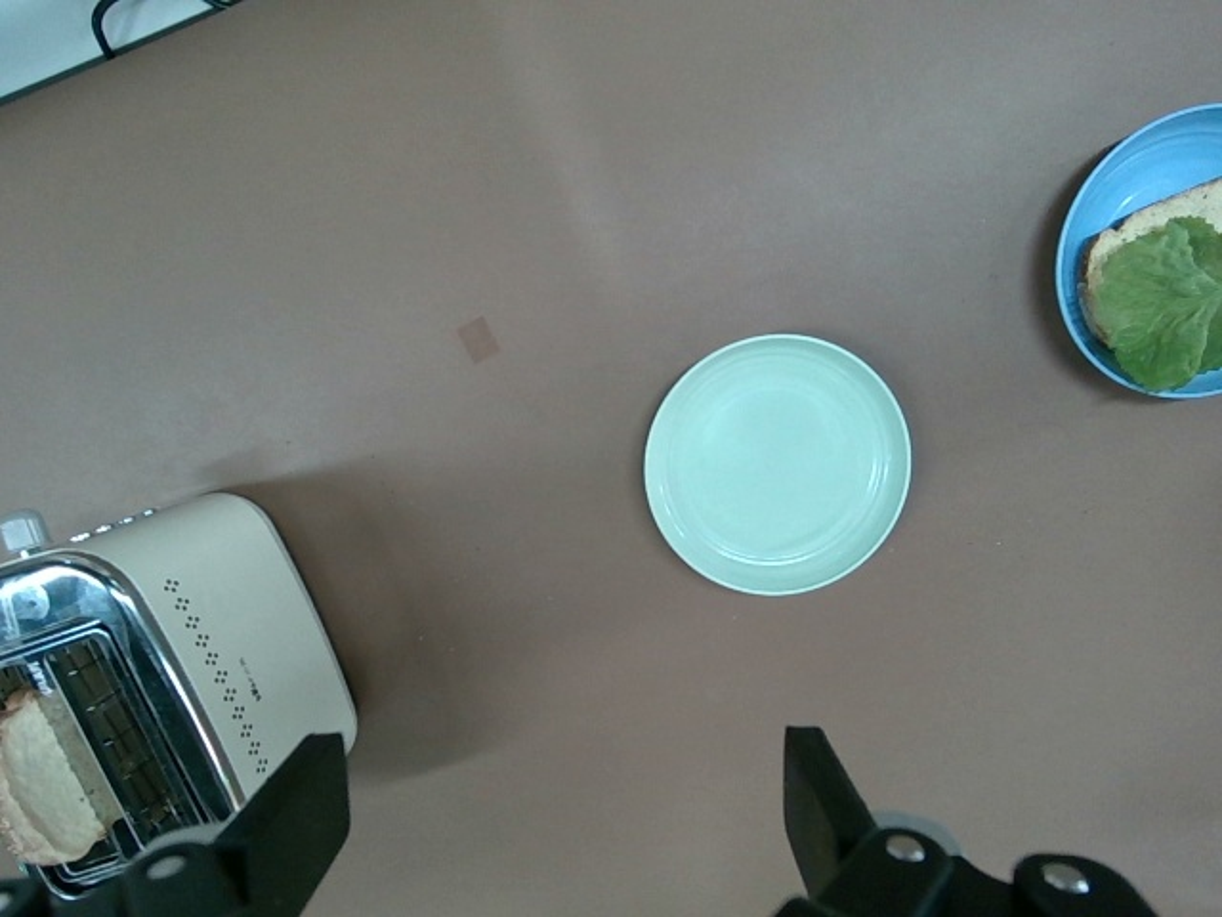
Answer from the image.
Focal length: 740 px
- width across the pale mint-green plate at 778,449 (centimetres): 19.8
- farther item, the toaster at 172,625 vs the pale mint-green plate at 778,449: pale mint-green plate
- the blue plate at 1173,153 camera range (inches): 20.4
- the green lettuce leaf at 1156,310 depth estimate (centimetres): 50.8
